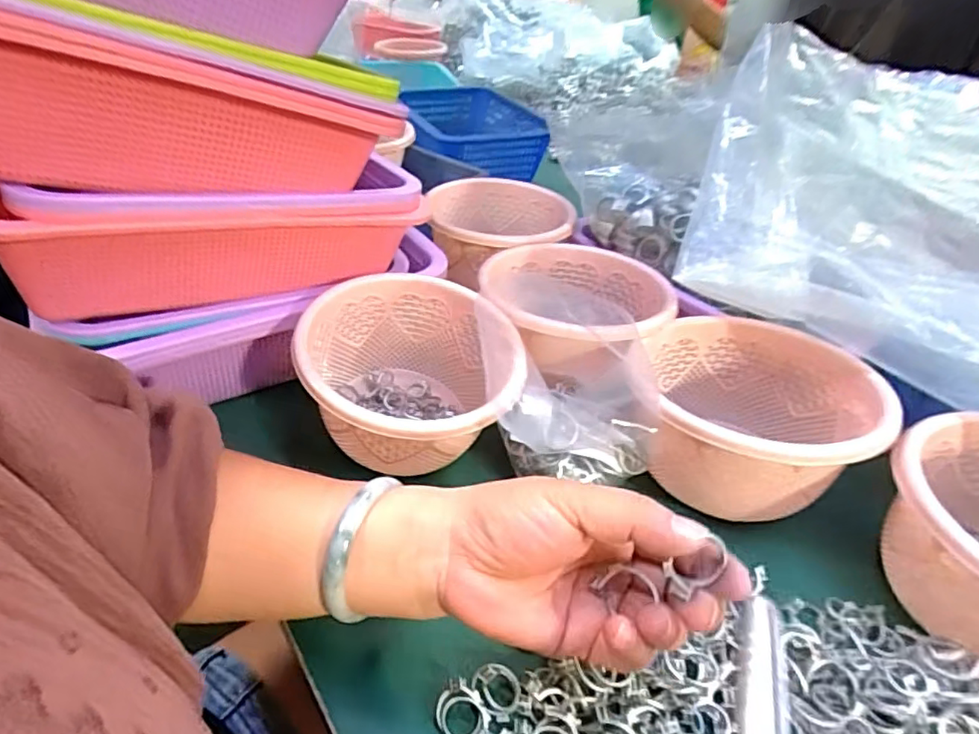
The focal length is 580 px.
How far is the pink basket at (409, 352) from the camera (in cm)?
40.0
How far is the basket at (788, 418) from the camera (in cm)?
38.7
